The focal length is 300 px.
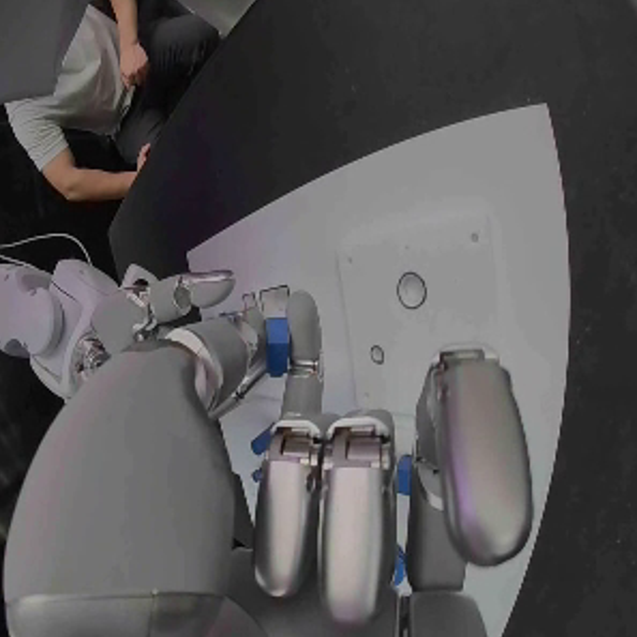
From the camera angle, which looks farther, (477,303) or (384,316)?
(384,316)

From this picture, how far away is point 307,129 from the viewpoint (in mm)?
232

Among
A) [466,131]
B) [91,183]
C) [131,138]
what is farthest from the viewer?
[131,138]

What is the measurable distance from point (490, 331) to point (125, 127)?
3.757 feet

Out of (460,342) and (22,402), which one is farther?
(22,402)

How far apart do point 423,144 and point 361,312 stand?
10.8 cm

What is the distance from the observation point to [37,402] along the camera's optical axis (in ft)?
2.755

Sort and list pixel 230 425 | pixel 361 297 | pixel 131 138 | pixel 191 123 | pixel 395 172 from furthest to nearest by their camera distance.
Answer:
pixel 131 138
pixel 230 425
pixel 191 123
pixel 361 297
pixel 395 172

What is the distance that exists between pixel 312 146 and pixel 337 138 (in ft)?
0.080

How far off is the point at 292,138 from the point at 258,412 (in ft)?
0.768

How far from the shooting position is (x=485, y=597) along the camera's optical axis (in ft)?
0.671

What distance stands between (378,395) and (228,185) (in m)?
0.224

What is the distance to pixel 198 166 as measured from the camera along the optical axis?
313 millimetres

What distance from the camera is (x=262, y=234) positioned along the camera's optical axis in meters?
0.278

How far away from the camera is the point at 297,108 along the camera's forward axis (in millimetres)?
233

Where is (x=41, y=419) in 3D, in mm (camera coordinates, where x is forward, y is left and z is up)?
(857, 1197, -312)

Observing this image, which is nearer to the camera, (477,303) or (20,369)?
(477,303)

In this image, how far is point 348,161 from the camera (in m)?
0.221

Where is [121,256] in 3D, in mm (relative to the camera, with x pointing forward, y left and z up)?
(498, 385, 116)

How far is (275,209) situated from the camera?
0.263 metres

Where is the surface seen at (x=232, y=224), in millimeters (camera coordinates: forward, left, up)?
(302, 88, 83)

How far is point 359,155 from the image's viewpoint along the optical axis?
0.215 meters

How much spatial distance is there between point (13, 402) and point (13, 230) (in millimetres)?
608
